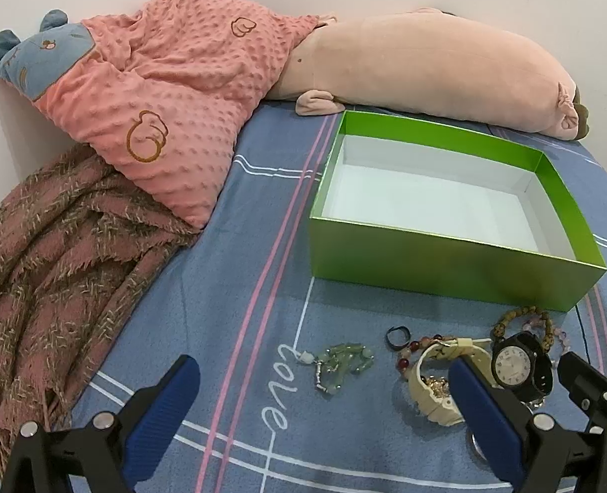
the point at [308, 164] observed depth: 39.7 cm
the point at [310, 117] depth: 50.4 cm
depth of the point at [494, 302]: 23.9 cm
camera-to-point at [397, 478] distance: 15.2 cm
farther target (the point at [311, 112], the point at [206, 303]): the point at [311, 112]
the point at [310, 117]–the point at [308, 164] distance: 15.8 cm
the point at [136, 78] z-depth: 27.3 cm
